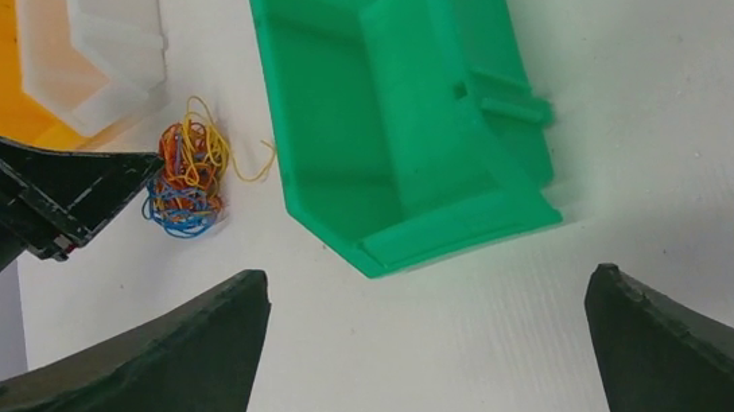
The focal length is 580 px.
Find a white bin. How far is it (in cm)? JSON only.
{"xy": [92, 45], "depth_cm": 47.6}
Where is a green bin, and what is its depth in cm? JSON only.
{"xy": [408, 113], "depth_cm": 34.8}
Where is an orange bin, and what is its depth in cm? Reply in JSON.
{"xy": [16, 116], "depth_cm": 62.5}
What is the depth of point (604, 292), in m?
0.135
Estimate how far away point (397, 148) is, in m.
0.352
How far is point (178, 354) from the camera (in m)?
0.096
